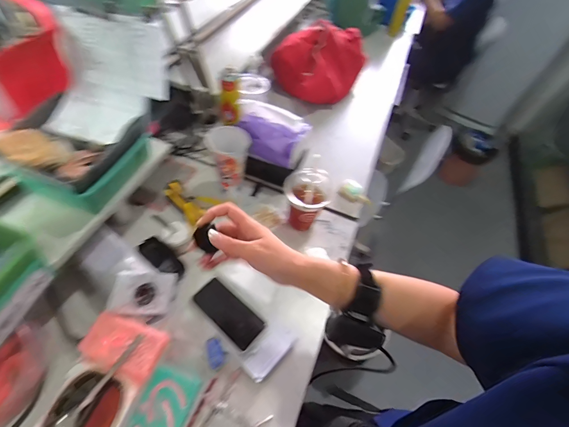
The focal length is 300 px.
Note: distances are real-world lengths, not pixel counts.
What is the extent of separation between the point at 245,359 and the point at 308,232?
314 millimetres

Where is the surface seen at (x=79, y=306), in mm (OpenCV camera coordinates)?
(-375, 170, 551)

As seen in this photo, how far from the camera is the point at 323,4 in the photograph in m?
1.434

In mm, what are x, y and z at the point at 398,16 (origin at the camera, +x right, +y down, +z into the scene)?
(532, -923, 1416)

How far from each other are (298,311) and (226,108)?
51.7 centimetres

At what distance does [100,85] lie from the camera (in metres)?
0.518

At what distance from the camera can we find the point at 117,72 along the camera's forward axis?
504 mm

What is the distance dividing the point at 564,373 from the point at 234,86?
763mm

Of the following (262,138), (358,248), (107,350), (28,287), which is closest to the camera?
(28,287)

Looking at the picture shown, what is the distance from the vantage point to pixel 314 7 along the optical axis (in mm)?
1453

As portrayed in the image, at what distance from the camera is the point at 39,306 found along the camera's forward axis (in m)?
0.551

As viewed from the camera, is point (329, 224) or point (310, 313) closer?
point (310, 313)

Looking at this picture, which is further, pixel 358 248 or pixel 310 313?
pixel 358 248

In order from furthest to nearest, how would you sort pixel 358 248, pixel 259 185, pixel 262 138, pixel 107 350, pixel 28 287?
pixel 358 248 → pixel 259 185 → pixel 262 138 → pixel 107 350 → pixel 28 287

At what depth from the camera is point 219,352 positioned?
1.738 ft

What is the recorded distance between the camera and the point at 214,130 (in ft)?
2.231

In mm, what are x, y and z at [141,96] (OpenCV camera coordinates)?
(-235, -192, 497)

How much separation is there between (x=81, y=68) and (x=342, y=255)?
2.056 feet

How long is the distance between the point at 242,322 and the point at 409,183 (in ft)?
5.196

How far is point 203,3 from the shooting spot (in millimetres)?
1304

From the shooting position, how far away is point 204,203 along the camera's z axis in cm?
71.6

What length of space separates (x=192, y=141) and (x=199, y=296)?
0.442 m

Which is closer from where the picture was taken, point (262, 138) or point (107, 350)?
point (107, 350)
